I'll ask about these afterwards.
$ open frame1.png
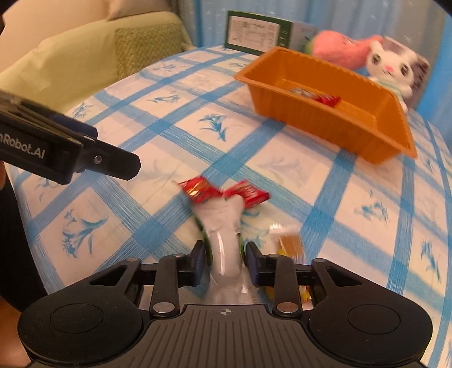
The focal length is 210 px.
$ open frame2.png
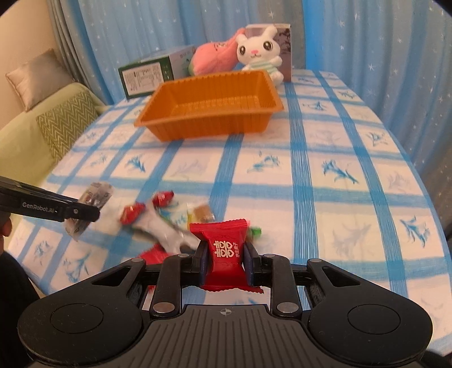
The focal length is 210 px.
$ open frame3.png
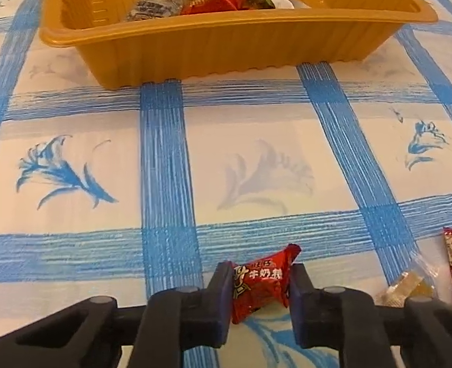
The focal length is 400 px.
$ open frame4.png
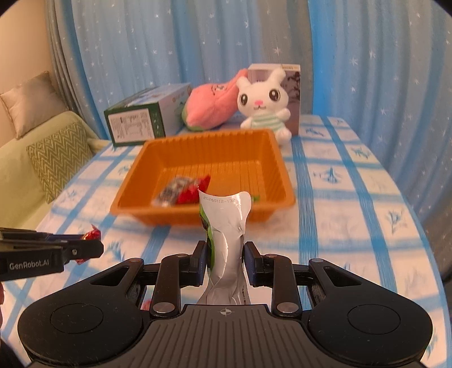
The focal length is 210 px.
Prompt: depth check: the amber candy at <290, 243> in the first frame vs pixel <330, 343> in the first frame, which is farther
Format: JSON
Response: {"value": "amber candy at <290, 243> in the first frame"}

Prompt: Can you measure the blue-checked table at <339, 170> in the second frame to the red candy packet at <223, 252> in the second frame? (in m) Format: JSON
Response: {"value_m": 0.262}

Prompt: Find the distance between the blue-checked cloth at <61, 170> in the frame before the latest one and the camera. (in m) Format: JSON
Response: {"value_m": 0.208}

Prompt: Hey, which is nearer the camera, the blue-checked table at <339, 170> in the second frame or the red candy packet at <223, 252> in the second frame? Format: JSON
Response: {"value": "red candy packet"}

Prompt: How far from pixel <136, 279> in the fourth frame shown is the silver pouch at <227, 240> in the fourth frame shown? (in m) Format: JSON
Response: {"value_m": 0.067}

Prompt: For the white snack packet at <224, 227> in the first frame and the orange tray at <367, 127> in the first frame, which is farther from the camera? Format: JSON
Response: {"value": "orange tray"}

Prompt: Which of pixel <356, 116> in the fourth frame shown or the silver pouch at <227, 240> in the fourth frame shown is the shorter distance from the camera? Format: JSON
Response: {"value": "silver pouch at <227, 240> in the fourth frame shown"}

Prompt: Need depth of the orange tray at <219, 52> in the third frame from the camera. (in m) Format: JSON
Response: {"value_m": 0.242}

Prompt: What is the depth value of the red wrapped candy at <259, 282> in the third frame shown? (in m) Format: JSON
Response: {"value_m": 0.157}

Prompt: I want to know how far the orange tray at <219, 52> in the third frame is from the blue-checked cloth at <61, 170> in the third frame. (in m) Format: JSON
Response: {"value_m": 0.121}

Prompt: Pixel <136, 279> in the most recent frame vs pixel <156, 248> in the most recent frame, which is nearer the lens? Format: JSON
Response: {"value": "pixel <136, 279> in the most recent frame"}

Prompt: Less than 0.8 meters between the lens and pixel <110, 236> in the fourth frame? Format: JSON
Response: {"value": true}

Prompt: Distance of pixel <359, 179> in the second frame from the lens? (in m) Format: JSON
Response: {"value_m": 0.279}

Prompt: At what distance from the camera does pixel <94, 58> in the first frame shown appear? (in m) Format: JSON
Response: {"value_m": 0.832}

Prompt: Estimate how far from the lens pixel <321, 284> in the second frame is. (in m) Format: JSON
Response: {"value_m": 0.067}

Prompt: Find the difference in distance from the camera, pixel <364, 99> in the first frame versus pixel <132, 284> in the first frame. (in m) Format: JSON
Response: {"value_m": 0.251}

